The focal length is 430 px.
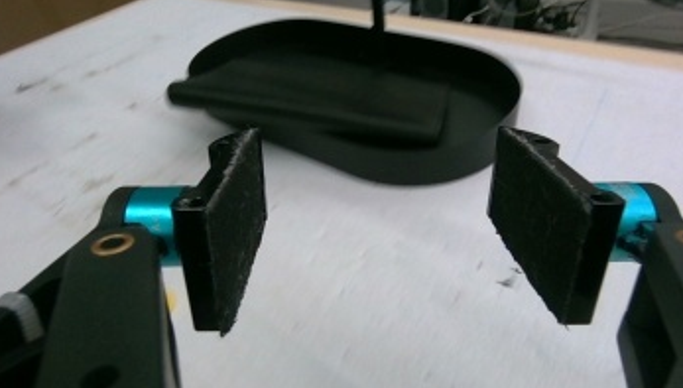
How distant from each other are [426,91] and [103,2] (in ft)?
6.27

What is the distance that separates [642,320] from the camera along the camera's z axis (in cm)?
7.3

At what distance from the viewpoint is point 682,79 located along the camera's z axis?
1.066 feet

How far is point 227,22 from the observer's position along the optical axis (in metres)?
0.55

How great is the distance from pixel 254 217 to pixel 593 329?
0.543 feet

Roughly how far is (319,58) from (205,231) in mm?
377

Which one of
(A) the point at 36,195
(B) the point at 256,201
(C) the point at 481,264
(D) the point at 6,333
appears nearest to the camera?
(D) the point at 6,333

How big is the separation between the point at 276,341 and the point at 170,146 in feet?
0.67

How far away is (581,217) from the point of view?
0.251 feet

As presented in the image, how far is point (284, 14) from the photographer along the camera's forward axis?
0.55 metres

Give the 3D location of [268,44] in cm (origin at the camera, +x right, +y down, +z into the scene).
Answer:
(-7.7, -15.8, 44.7)

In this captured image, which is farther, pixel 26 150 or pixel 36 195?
pixel 26 150

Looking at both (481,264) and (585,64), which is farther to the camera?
(585,64)

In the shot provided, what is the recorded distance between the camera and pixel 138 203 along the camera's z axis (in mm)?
85

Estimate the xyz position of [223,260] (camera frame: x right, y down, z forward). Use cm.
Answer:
(-2.3, 1.3, 8.4)

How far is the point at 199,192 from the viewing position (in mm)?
82

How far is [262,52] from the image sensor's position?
448 millimetres

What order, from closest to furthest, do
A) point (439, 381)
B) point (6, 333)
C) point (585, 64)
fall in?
point (6, 333) → point (439, 381) → point (585, 64)

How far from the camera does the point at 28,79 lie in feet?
1.60

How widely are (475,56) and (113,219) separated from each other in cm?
31.9

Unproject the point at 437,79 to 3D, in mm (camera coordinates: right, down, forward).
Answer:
(83, -98, 364)

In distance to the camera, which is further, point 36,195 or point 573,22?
point 573,22

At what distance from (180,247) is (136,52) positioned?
51.6 cm
